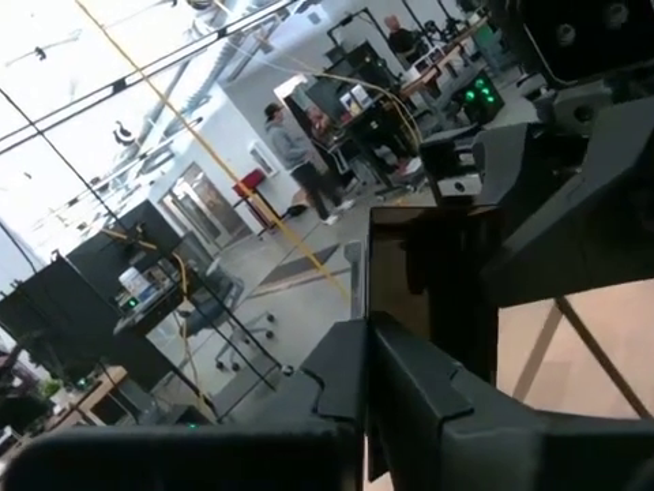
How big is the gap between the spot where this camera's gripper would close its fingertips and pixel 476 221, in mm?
51

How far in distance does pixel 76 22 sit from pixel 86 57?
1.048 ft

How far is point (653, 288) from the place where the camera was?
0.466 meters

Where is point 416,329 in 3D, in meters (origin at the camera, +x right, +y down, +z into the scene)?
(0.026, 0.024, 0.128)

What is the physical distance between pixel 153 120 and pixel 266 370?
2898 millimetres

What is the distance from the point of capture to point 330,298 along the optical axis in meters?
3.563

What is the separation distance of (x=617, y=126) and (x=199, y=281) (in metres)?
3.029

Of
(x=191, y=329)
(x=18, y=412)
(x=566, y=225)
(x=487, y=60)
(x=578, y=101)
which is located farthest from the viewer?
(x=487, y=60)

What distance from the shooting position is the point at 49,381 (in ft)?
8.393

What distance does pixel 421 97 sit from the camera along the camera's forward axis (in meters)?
4.779

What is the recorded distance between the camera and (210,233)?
479.2 cm

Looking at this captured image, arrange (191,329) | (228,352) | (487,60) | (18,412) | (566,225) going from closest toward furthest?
(566,225), (18,412), (191,329), (228,352), (487,60)

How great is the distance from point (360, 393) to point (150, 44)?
17.108 feet

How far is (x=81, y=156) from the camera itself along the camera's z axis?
4029mm

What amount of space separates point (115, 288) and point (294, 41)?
390.0 cm

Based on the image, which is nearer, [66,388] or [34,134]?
[66,388]

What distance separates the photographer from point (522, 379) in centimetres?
47.7

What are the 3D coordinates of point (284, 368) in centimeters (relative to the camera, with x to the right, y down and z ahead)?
(-29.5, 84.4, 300.5)

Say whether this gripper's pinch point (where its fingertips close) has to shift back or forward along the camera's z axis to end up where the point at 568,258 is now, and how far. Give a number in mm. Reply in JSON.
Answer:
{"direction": "forward", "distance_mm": 26}

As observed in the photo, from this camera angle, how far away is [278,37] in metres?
5.300

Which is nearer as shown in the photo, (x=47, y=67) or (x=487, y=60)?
(x=47, y=67)

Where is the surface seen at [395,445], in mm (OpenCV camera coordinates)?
(13, 37, 81)

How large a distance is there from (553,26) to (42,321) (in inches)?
124.46

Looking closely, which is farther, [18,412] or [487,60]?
[487,60]

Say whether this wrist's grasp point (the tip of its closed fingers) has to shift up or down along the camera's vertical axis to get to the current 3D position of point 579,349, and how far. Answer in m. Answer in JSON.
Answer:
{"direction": "down", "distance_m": 0.089}

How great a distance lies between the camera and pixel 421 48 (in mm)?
4991

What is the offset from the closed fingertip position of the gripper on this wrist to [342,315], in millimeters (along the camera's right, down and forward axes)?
(101, 477, 3019)
